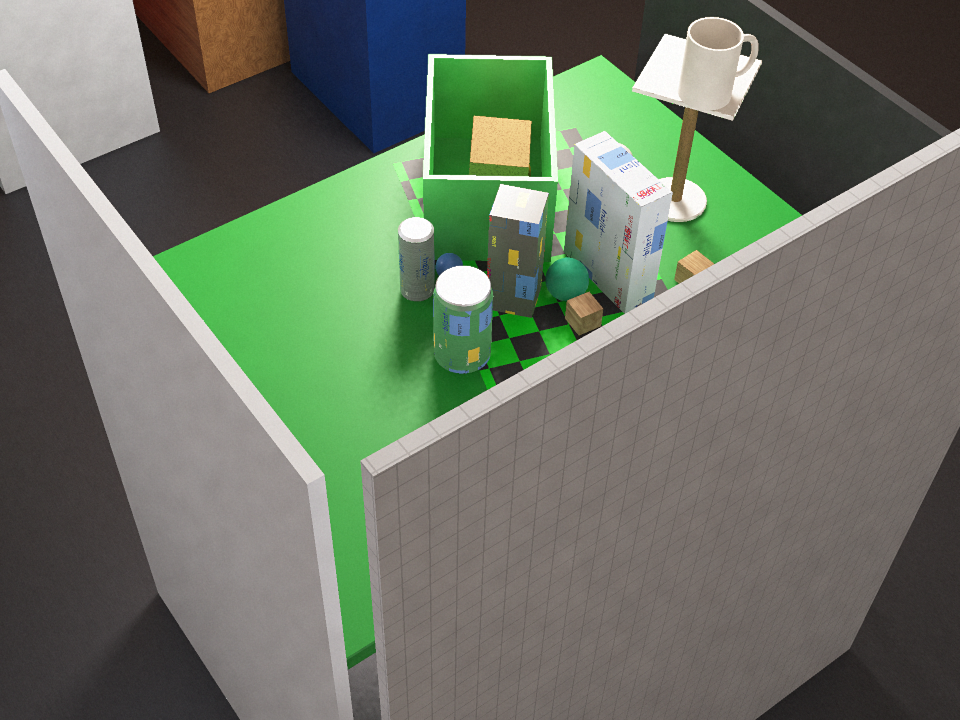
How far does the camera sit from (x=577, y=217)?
2002 mm

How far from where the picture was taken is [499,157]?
6.724 feet

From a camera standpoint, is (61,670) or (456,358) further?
(61,670)

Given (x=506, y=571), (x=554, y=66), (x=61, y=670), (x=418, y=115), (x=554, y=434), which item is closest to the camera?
(x=554, y=434)

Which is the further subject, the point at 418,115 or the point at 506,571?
the point at 418,115

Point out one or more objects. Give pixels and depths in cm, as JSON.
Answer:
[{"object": "box", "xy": [616, 220], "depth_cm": 190.8}, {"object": "can", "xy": [416, 259], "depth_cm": 193.8}]

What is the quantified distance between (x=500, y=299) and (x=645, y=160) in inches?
17.14

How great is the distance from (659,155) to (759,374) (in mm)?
866

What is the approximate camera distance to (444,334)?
186.3cm

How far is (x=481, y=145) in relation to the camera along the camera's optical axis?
2060 millimetres

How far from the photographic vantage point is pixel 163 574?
2501mm

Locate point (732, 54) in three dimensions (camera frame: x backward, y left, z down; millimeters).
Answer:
(-1851, -356, -431)

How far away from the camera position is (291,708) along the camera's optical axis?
77.65 inches

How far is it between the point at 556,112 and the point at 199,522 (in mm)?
954

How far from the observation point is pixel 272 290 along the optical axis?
2022 millimetres

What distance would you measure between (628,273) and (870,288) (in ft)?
1.652

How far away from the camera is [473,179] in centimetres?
194.3

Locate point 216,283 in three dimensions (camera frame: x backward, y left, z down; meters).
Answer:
(-2.029, 0.407, -0.118)
